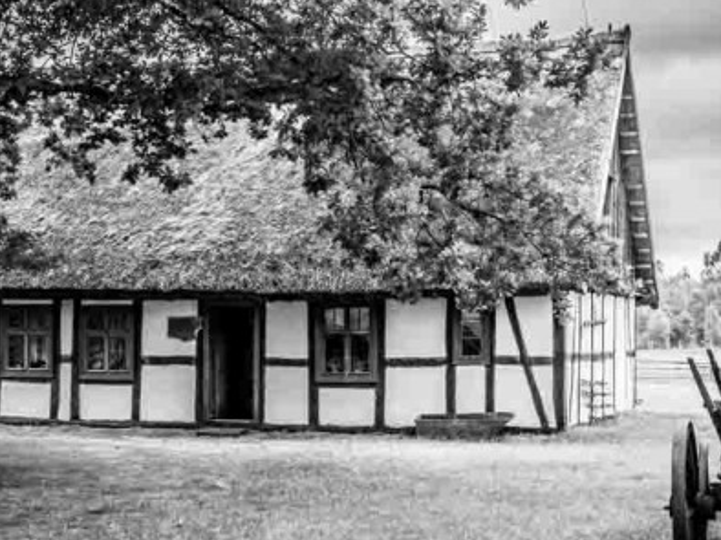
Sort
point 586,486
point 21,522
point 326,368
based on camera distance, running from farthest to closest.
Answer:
point 326,368 > point 586,486 > point 21,522

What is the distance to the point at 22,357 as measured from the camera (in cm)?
2467

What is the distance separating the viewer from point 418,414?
2231 cm

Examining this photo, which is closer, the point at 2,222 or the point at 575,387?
the point at 2,222

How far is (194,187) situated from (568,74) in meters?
14.4

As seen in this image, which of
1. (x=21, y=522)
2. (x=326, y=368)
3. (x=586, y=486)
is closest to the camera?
(x=21, y=522)

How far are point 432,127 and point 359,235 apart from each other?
213 centimetres

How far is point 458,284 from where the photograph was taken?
1677cm

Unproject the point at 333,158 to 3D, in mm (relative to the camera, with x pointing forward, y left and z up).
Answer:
(14836, 348, 1465)

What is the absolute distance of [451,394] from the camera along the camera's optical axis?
2212 centimetres

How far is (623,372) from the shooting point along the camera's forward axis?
28.7m

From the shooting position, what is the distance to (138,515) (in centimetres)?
1166

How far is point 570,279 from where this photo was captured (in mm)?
15367

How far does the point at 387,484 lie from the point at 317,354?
9049mm

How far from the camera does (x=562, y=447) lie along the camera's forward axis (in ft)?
62.8

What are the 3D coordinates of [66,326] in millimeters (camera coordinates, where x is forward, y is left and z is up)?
(24121, 6264, -1211)

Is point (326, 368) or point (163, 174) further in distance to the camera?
point (326, 368)

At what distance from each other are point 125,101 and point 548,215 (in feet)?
18.2

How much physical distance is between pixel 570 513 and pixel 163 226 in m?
14.6

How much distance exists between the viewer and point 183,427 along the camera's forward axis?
2349cm

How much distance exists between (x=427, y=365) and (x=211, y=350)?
15.6 feet

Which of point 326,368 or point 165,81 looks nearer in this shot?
point 165,81

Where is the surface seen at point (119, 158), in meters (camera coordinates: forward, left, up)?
(26.74, 5.68, 2.64)
